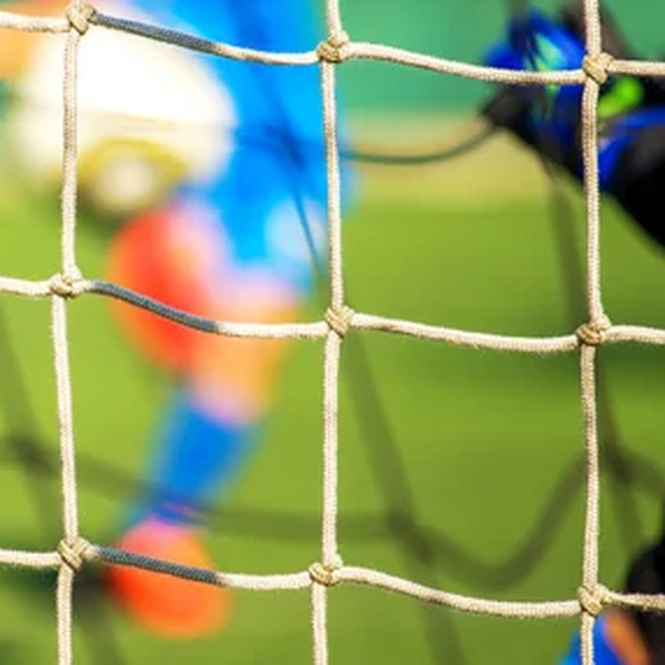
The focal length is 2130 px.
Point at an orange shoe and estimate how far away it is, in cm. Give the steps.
Pixel: (163, 589)
Opposite edges: (131, 528), (205, 635)
Size in the image = sqrt((205 - 131)**2 + (635 - 528)**2) = 130 px
True size ~ 12.2 cm
Depth = focal length * true size / size in the image = 2130 * 12.2 / 130 = 199.9 cm
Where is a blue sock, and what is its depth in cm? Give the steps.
Pixel: (194, 461)
Opposite edges: (163, 519), (217, 417)
Size in the image = sqrt((217 - 163)**2 + (519 - 417)**2) = 115 px
True size ~ 10.7 cm
Depth = focal length * true size / size in the image = 2130 * 10.7 / 115 = 198.2 cm
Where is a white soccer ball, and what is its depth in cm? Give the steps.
Pixel: (124, 119)
Opposite edges: (12, 110), (233, 129)
Size in the image = sqrt((233 - 12)**2 + (129 - 110)**2) = 222 px
True size ~ 20.4 cm
Depth = focal length * true size / size in the image = 2130 * 20.4 / 222 = 195.7 cm
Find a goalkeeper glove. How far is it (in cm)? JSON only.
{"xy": [566, 101], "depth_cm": 193.2}
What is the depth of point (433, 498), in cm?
196.8
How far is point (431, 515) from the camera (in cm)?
196.9
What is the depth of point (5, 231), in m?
1.990
